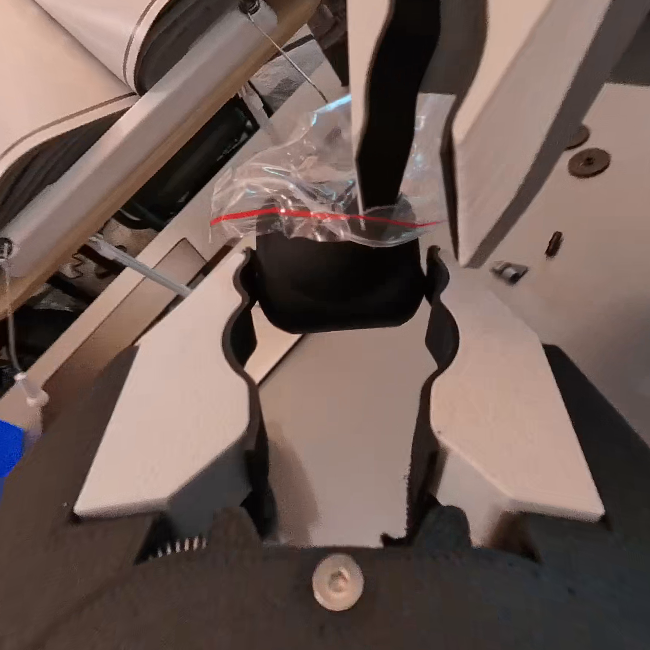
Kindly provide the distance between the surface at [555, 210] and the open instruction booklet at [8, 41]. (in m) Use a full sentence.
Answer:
The 3D distance between the surface at [555, 210] and the open instruction booklet at [8, 41] comes to 0.327 metres.
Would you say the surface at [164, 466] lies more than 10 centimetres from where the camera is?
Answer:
No
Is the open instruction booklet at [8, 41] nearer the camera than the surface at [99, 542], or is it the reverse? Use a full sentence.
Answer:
Out of the open instruction booklet at [8, 41] and the surface at [99, 542], closest to the camera is the surface at [99, 542].
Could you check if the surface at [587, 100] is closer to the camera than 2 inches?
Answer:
No
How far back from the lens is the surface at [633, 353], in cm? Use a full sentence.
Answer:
From where the picture was taken, the surface at [633, 353] is about 19.8 centimetres away.
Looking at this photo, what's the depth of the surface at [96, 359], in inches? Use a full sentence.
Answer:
The surface at [96, 359] lies at roughly 19.3 inches from the camera.
